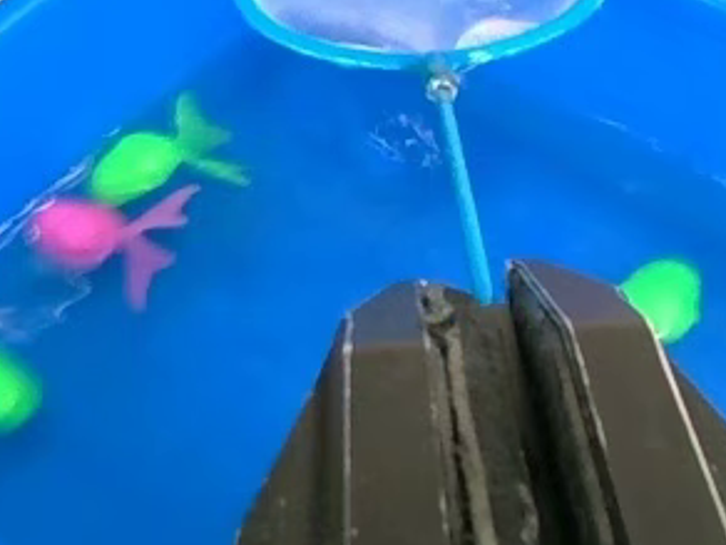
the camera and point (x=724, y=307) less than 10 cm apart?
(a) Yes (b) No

b

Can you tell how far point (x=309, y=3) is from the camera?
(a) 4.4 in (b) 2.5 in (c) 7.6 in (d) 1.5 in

c

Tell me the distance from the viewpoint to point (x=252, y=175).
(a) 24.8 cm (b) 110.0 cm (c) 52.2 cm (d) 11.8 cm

a

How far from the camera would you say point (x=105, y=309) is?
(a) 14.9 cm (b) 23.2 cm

b

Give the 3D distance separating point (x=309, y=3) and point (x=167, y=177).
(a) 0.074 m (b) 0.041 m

a

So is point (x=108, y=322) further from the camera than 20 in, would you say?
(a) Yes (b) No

b

